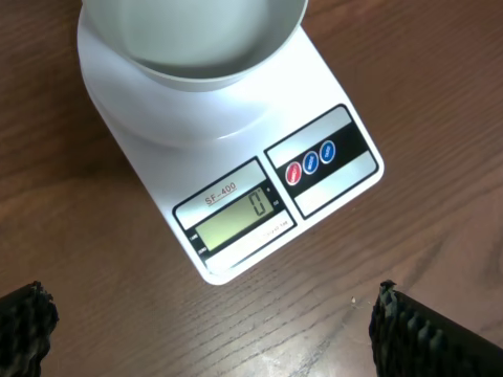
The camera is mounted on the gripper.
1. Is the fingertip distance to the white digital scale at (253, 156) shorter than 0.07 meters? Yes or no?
no
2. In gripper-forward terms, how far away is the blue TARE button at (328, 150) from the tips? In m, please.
0.153 meters
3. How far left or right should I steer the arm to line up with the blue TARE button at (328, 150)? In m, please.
0.079 meters to the right
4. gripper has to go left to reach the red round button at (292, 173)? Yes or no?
no
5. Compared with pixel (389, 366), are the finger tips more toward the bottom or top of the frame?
top
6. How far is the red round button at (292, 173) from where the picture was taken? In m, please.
0.233 meters
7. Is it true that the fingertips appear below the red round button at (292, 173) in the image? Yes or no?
yes
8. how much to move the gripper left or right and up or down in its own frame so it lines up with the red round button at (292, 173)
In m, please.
0.053 meters to the right, then 0.021 meters down
